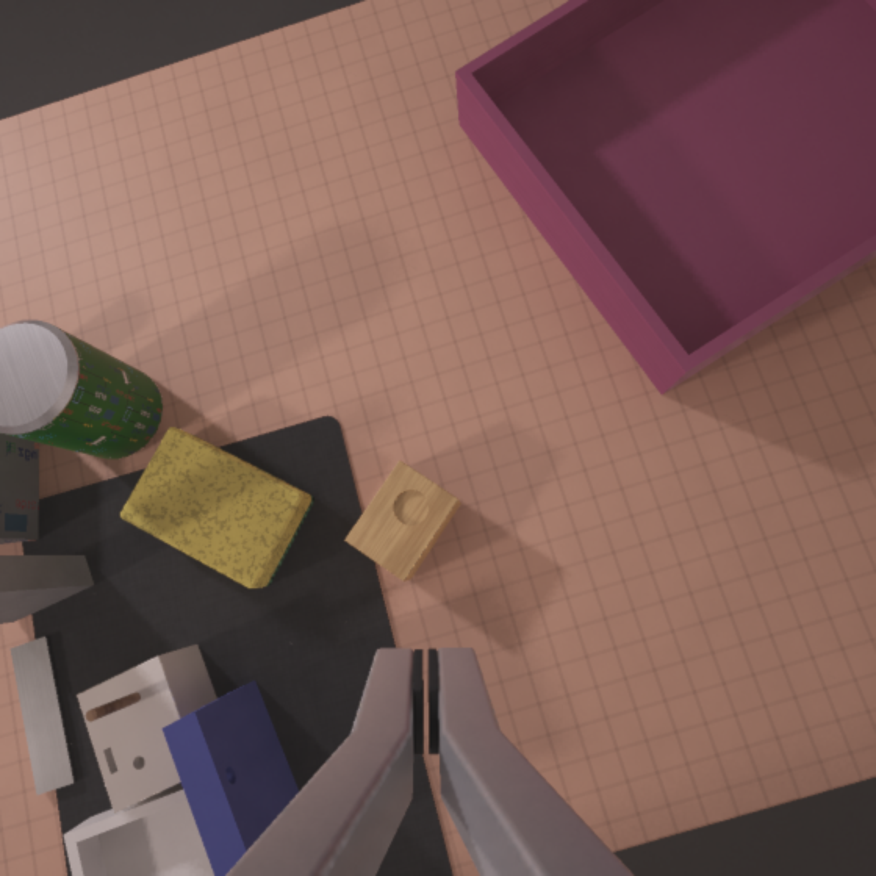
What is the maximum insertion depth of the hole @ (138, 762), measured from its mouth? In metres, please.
0.007 metres
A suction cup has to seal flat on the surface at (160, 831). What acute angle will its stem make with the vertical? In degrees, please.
0 deg
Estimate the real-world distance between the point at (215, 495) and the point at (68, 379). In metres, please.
0.117 metres
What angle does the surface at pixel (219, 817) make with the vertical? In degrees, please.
90 deg
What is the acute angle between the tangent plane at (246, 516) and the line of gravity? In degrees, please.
90 deg
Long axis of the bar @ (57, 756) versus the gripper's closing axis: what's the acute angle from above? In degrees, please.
72 deg
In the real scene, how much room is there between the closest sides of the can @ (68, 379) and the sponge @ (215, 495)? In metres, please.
0.024 metres
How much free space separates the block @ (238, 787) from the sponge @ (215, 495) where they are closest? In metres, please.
0.065 metres
